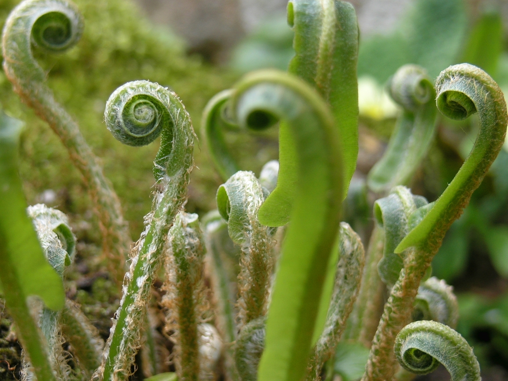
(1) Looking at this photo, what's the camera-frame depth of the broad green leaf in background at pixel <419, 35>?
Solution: Approximately 32.0 cm.
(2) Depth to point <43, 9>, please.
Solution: Approximately 17.0 cm.
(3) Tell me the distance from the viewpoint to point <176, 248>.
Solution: Approximately 16.3 cm.
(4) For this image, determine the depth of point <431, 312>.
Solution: Approximately 17.6 cm.
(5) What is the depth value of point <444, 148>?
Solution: Approximately 30.5 cm.
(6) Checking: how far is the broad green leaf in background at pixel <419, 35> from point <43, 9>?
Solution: Approximately 20.5 cm.
